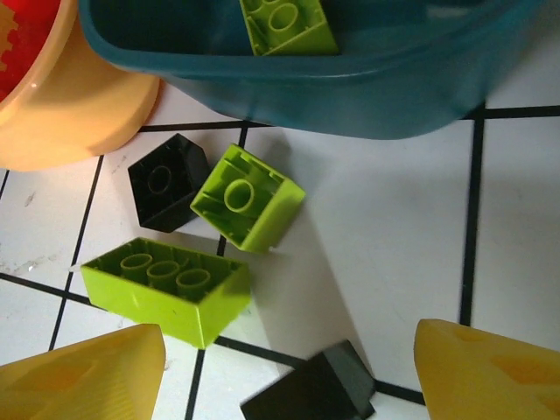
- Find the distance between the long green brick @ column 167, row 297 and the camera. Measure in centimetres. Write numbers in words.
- twelve centimetres
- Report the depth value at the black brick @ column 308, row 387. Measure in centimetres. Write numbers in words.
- ten centimetres
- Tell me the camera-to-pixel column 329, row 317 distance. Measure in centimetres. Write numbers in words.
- thirteen centimetres
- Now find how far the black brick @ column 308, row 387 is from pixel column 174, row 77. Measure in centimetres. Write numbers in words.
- ten centimetres
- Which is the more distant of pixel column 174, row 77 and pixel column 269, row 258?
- pixel column 269, row 258
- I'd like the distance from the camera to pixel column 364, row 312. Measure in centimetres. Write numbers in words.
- thirteen centimetres
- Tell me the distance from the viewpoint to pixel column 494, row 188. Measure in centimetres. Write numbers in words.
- twelve centimetres
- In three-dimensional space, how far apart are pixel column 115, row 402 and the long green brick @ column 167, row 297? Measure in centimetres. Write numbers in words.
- five centimetres
